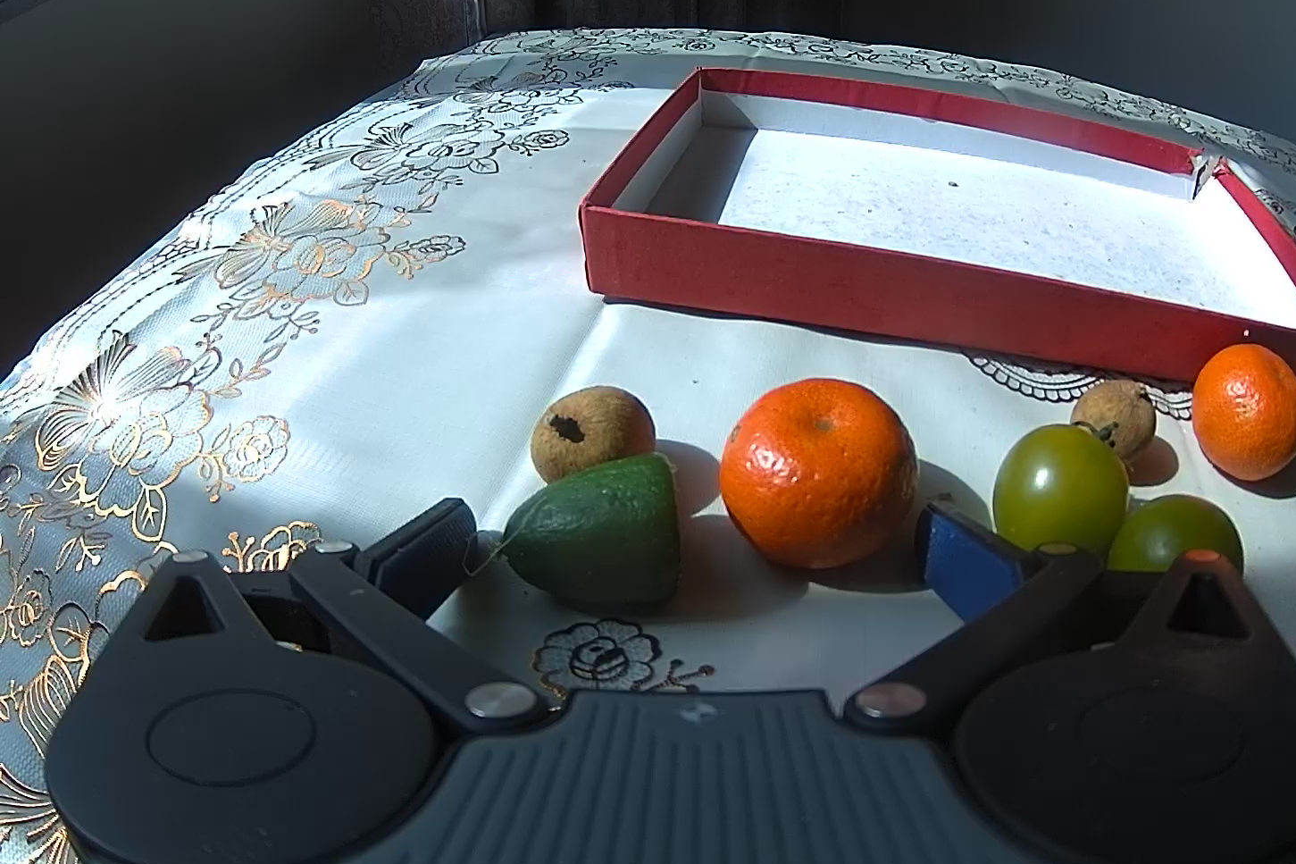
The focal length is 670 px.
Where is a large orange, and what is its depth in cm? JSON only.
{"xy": [818, 473], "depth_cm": 13.2}
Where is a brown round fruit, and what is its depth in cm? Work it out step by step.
Location: (592, 432)
Edges: (529, 447), (647, 410)
Span in the image = √((647 - 529)² + (447 - 410)²) = 124 px
Real span ≈ 2.9 cm
Distance from the camera = focal length · real span / span in the image = 670 · 2.9 / 124 = 15.7 cm
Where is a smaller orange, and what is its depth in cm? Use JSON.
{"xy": [1249, 412], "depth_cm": 14.7}
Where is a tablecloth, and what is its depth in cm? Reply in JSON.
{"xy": [376, 354], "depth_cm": 20.6}
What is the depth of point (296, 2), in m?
0.597
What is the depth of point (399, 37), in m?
0.652
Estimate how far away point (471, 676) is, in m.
0.064
